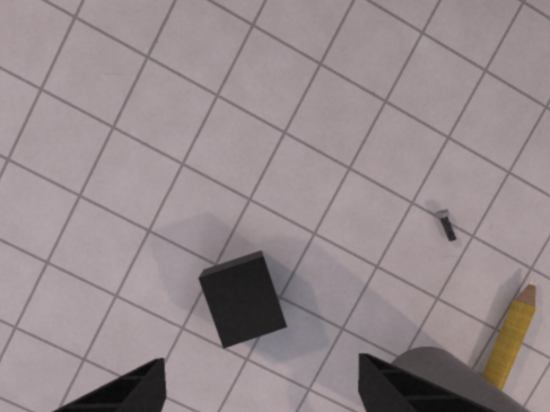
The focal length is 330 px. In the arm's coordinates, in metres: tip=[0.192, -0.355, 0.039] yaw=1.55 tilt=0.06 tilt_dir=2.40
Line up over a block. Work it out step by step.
Block: at (242, 299)
Spot straight below the gripper: (254, 298)
Error right in the image ≈ -0.008 m
Error up in the image ≈ -0.001 m
Image right, in the arm's axes = (cos(yaw), sin(yaw)) = (cos(1.55), sin(1.55)) = (0.021, 1.000)
Image up, in the arm's axes = (-sin(yaw), cos(yaw)) = (-1.000, 0.021)
Move = error right × image right + error up × image up = -0.008 × (0.021, 1.000) + (-0.001) × (-1.000, 0.021) = (0.001, -0.008) m
Goal = tip + move = (0.192, -0.355) + (0.001, -0.008) = (0.193, -0.363) m
Length of the move = √(0.001² + (-0.008)²) = 0.008 m
Lined up before moving (within 0.02 m)? 0.008 < 0.02, so yes
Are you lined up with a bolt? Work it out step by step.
Bolt: at (446, 224)
Spot straight below the gripper: (254, 298)
Error right in the image ≈ 0.150 m
Error up in the image ≈ 0.046 m
Image right, in the arm's axes = (cos(yaw), sin(yaw)) = (cos(1.55), sin(1.55)) = (0.021, 1.000)
Image up, in the arm's axes = (-sin(yaw), cos(yaw)) = (-1.000, 0.021)
Move = error right × image right + error up × image up = 0.150 × (0.021, 1.000) + 0.046 × (-1.000, 0.021) = (-0.043, 0.151) m
Goal = tip + move = (0.192, -0.355) + (-0.043, 0.151) = (0.149, -0.204) m
Length of the move = √((-0.043)² + 0.151²) = 0.157 m
Lined up (within 0.02 m)? 0.157 ≥ 0.02, so no
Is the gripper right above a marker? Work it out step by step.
Marker: at (511, 336)
Spot straight below the gripper: (254, 298)
Error right in the image ≈ 0.200 m
Error up in the image ≈ -0.043 m
Image right, in the arm's axes = (cos(yaw), sin(yaw)) = (cos(1.55), sin(1.55)) = (0.021, 1.000)
Image up, in the arm's axes = (-sin(yaw), cos(yaw)) = (-1.000, 0.021)
Move = error right × image right + error up × image up = 0.200 × (0.021, 1.000) + (-0.043) × (-1.000, 0.021) = (0.047, 0.199) m
Goal = tip + move = (0.192, -0.355) + (0.047, 0.199) = (0.239, -0.156) m
Length of the move = √(0.047² + 0.199²) = 0.204 m
Lined up (within 0.02 m)? 0.204 ≥ 0.02, so no
